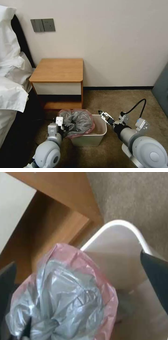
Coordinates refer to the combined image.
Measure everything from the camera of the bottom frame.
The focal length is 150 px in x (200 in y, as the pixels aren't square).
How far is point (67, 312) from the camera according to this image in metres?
0.241

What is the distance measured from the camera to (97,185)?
63.0cm

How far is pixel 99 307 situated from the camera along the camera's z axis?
0.780 feet

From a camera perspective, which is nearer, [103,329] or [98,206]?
[103,329]

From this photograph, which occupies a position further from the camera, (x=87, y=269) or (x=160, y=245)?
(x=160, y=245)

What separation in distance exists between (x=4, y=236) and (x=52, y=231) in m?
0.256

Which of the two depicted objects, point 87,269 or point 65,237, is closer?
point 87,269

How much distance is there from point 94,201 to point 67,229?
0.137 meters

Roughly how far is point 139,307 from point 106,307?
27.4cm

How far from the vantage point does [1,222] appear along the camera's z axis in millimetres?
397

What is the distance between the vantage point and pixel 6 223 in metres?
0.405

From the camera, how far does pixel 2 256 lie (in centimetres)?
63.8

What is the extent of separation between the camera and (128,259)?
343 mm

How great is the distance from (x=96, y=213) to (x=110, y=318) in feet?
1.286

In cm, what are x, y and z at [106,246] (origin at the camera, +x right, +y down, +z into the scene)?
(4.0, -1.3, 27.7)

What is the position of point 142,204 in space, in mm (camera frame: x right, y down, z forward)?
(187, -124, 504)

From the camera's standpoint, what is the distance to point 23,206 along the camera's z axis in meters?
0.390
